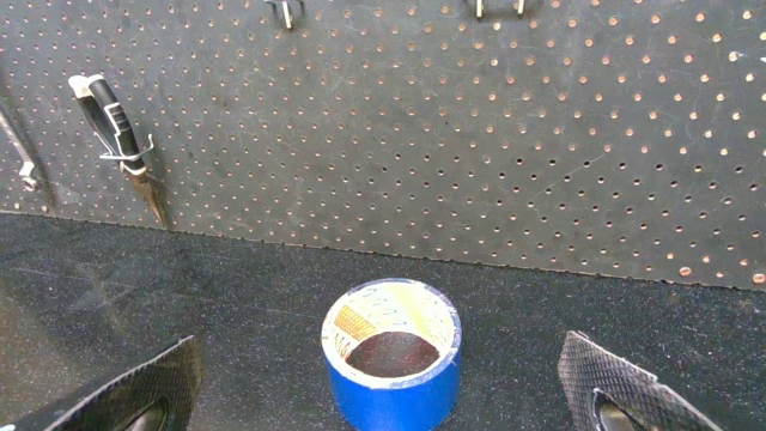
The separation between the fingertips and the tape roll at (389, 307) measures 20 centimeters.
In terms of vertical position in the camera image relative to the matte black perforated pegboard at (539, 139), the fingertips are further down.
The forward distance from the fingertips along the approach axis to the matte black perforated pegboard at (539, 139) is 24 centimeters.
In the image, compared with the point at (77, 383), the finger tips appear higher.
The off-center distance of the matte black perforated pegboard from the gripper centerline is 12 centimeters to the right.
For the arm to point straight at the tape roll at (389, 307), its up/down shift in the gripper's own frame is 12 centimeters down.
